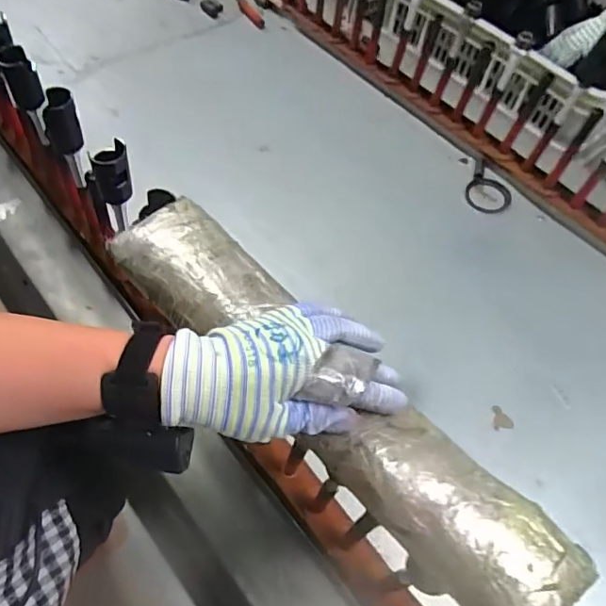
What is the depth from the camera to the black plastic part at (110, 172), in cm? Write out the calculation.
Edge pixels: (115, 139), (125, 203)
Real size across the line of sight ~ 7.4 cm
Size in the image = sqrt((125 - 115)**2 + (203 - 139)**2) = 65 px
Focal length ~ 530 px
Distance from the camera = focal length * real size / size in the image = 530 * 7.4 / 65 = 60.3 cm
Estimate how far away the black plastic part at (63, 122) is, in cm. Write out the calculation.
Edge pixels: (53, 87), (69, 156)
Real size across the line of sight ~ 8.7 cm
Size in the image = sqrt((69 - 53)**2 + (156 - 87)**2) = 71 px
Distance from the camera = focal length * real size / size in the image = 530 * 8.7 / 71 = 64.9 cm
